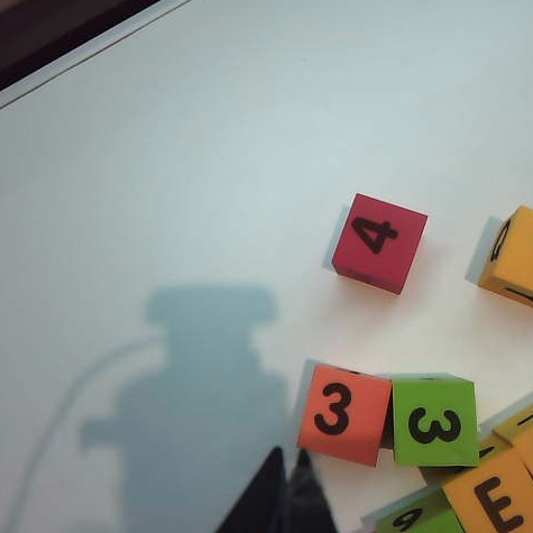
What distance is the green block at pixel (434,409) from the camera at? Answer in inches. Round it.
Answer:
12 in
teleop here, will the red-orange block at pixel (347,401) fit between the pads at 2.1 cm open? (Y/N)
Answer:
N
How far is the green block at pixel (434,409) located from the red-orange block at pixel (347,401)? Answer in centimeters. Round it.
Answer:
5 cm
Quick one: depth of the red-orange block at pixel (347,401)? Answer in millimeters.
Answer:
320 mm
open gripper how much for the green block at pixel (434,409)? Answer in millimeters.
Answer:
50 mm
